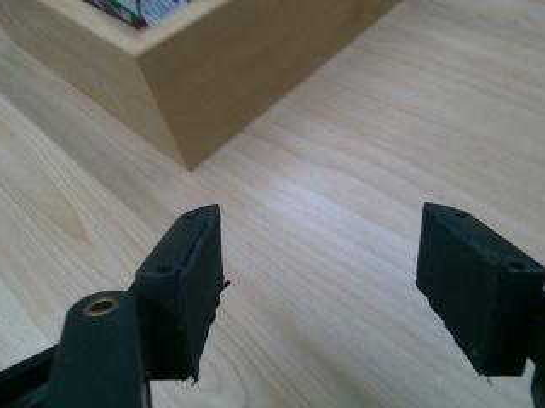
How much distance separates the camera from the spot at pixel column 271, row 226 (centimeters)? 18.4 centimeters
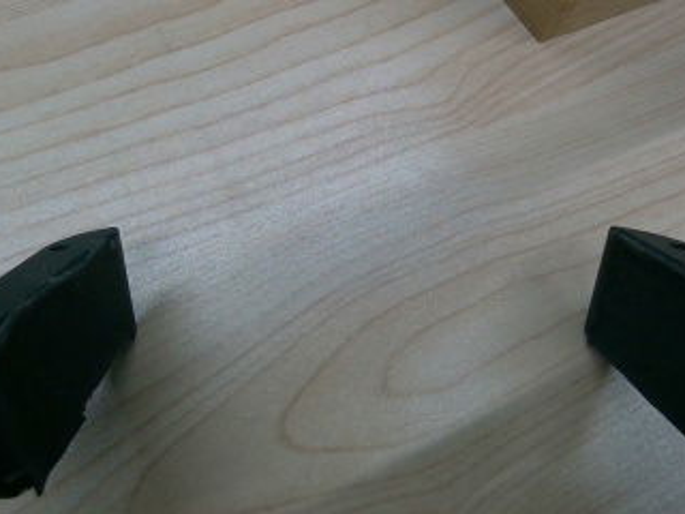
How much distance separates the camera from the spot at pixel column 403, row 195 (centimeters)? 10.9 centimeters
